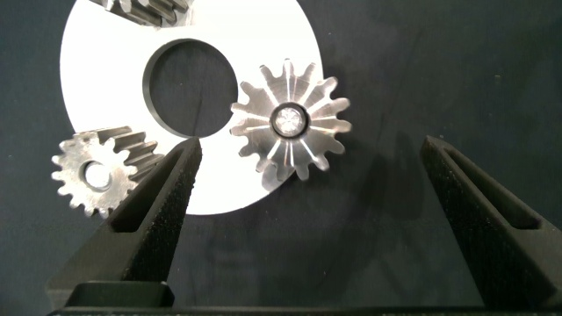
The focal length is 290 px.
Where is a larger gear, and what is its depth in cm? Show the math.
Location: (290, 124)
Edge pixels: (291, 62), (291, 173)
Size in the image = 173 - 62 = 111 px
Actual size ~ 4.3 cm
Depth = focal length * actual size / size in the image = 290 * 4.3 / 111 = 11.2 cm
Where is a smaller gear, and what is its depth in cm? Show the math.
Location: (108, 159)
Edge pixels: (70, 194), (130, 130)
Size in the image = sqrt((130 - 70)**2 + (194 - 130)**2) = 88 px
Actual size ~ 4.0 cm
Depth = focal length * actual size / size in the image = 290 * 4.0 / 88 = 13.2 cm
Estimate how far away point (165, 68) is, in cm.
15.0
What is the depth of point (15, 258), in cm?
18.4
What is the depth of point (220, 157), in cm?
15.3
